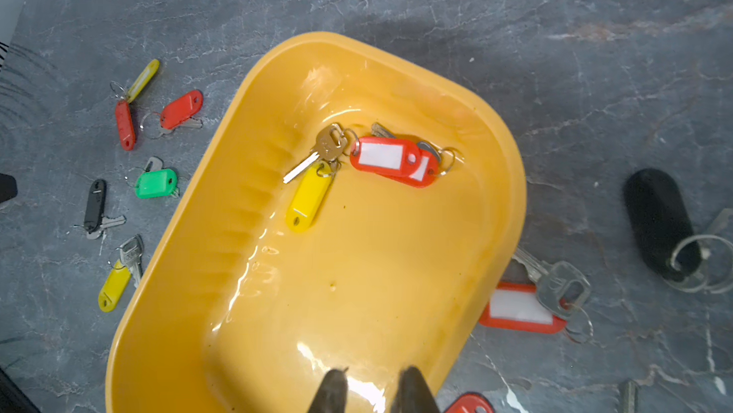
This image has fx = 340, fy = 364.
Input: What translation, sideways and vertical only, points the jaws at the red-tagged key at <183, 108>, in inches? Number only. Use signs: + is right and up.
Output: -6.8, +0.3
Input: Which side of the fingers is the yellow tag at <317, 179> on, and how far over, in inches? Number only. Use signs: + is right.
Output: -1.6
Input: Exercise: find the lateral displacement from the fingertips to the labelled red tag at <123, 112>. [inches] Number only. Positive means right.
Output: -9.6
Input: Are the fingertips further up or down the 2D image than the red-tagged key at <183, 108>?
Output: down
